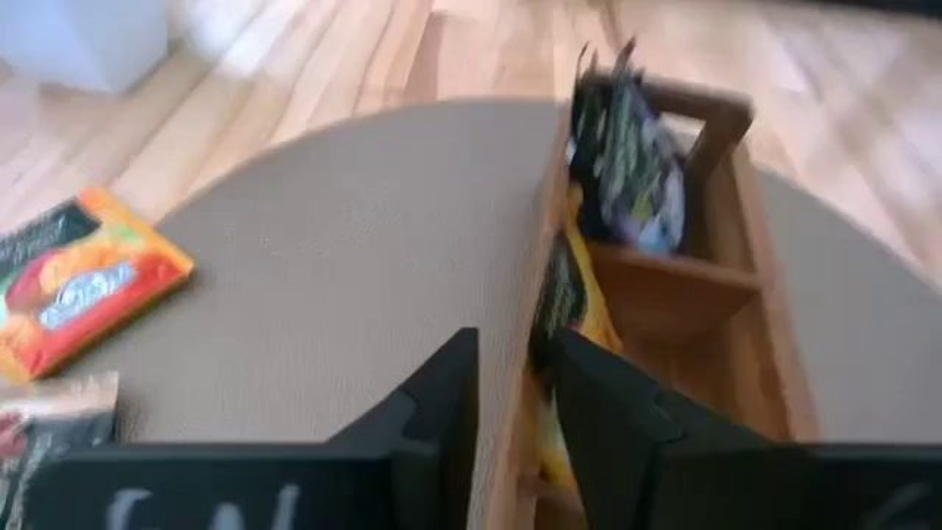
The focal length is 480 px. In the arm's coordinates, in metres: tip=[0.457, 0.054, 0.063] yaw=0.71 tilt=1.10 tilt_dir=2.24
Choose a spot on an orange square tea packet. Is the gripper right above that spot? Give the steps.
Orange square tea packet: pixel (81, 295)
Spot straight below the gripper: (518, 354)
Error right in the image ≈ -0.153 m
Error up in the image ≈ 0.051 m
Image right, in the arm's axes = (cos(yaw), sin(yaw)) = (cos(0.71), sin(0.71)) = (0.758, 0.652)
Image up, in the arm's axes = (-sin(yaw), cos(yaw)) = (-0.652, 0.758)
Move = error right × image right + error up × image up = -0.153 × (0.758, 0.652) + 0.051 × (-0.652, 0.758) = (-0.149, -0.061) m
Target = tip + move = (0.457, 0.054) + (-0.149, -0.061) = (0.308, -0.007) m
Distance to move = √((-0.149)² + (-0.061)²) = 0.161 m
Lined up (within 0.02 m)? 0.161 ≥ 0.02, so no
